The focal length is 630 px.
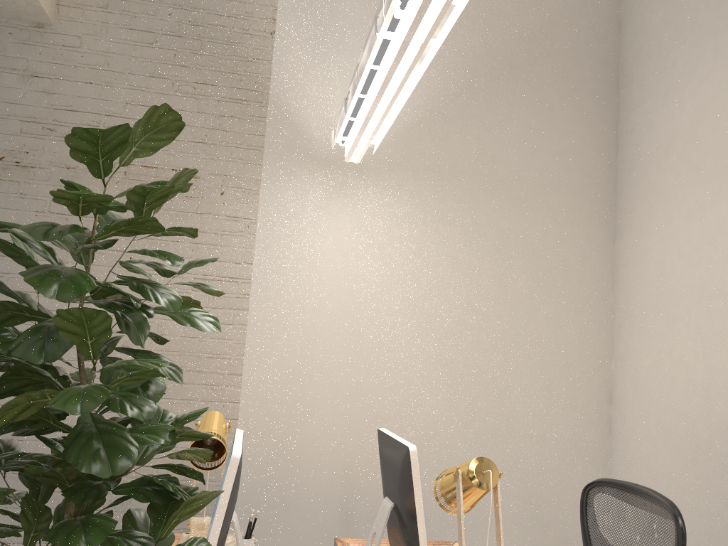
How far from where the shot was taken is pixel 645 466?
121 inches

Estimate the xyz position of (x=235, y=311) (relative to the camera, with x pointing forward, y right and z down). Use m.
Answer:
(3.12, -0.64, 0.14)

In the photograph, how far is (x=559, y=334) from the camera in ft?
11.2

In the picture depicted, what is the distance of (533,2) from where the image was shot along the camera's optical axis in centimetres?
361

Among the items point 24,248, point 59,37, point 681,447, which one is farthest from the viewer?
point 59,37

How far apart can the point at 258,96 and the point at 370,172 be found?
2.29 ft

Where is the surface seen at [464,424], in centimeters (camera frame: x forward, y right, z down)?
(327, 52, 74)

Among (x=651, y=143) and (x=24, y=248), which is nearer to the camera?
(x=24, y=248)

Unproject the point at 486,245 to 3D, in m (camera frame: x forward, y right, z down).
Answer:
(3.40, 0.66, -0.20)

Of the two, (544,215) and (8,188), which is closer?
(8,188)

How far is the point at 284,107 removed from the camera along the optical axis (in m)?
3.28

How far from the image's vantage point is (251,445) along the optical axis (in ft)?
10.1

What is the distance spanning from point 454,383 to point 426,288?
1.69 ft

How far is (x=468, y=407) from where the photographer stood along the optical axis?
3.28m

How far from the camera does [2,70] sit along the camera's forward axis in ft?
10.0

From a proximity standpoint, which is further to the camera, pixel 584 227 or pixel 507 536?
pixel 584 227

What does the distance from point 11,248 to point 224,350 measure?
2.29 m

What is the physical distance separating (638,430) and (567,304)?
732mm

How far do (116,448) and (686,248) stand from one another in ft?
9.35

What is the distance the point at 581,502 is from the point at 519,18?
2.61 metres

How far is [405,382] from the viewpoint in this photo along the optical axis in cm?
324

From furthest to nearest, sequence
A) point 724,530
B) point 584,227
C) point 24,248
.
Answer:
point 584,227, point 724,530, point 24,248

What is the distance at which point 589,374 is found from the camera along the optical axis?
3421mm
